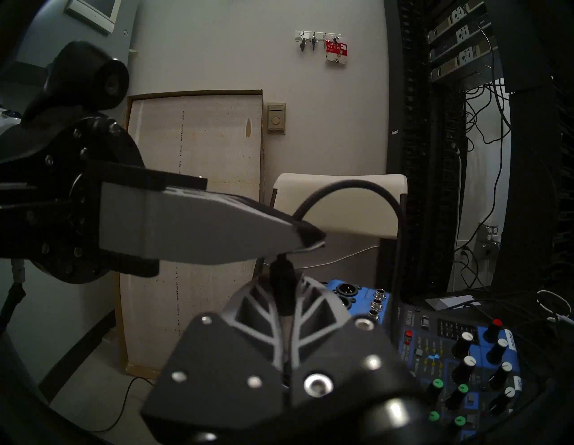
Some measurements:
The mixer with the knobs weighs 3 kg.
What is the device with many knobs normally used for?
mixing audio
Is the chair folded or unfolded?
The chair appears unfolded.
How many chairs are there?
There is one chair.
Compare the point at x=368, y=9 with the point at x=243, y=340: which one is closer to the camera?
Out of the point at x=368, y=9 and the point at x=243, y=340, closest to the camera is the point at x=243, y=340.
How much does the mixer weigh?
3 kg
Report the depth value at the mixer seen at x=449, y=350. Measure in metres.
Measured from the camera, the mixer seen at x=449, y=350 is 0.146 meters away.
